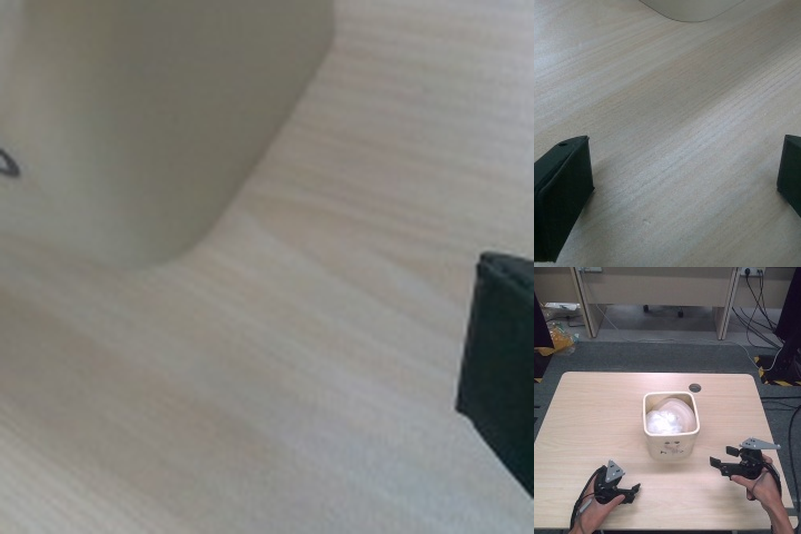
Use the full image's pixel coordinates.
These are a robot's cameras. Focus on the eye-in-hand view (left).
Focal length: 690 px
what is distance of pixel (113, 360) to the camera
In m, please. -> About 0.194 metres from the camera.
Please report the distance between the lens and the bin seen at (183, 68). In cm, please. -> 17.4 centimetres.
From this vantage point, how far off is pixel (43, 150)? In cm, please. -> Estimated at 16.8 centimetres.
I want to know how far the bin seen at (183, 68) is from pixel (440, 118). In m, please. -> 0.094 metres
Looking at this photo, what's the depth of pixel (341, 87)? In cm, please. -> Roughly 24.5 centimetres.
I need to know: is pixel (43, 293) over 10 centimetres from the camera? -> yes
